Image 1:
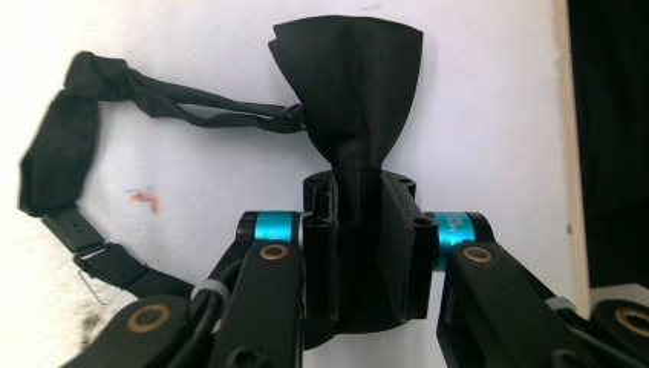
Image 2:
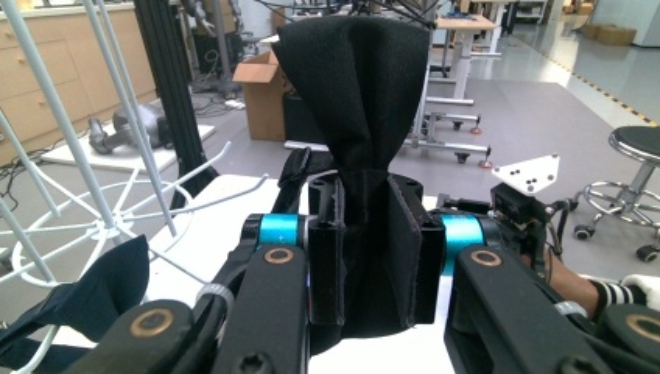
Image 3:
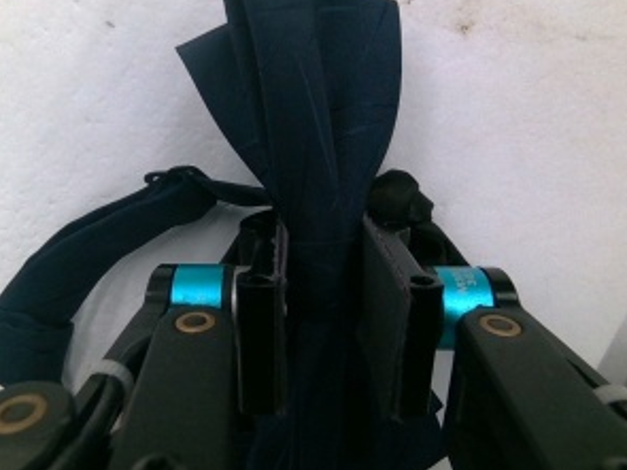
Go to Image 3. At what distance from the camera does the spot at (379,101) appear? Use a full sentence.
The estimated depth of the spot at (379,101) from the camera is 9.1 centimetres.

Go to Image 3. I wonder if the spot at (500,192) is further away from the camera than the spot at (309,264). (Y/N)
Y

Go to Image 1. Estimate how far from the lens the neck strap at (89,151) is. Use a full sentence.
Seen from the camera, the neck strap at (89,151) lies at a depth of 11.6 centimetres.

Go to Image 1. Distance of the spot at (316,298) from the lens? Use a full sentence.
The spot at (316,298) has a depth from the camera of 8.0 centimetres.

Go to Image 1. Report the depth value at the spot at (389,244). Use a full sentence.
Seen from the camera, the spot at (389,244) lies at a depth of 8.8 centimetres.

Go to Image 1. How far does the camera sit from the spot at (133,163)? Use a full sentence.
Seen from the camera, the spot at (133,163) lies at a depth of 11.8 centimetres.

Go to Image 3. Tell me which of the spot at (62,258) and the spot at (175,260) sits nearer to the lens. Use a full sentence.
Of the spot at (62,258) and the spot at (175,260), the one in front from the camera's view is the spot at (62,258).

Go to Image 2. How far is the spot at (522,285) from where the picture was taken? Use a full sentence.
From where the picture was taken, the spot at (522,285) is about 6.1 centimetres away.

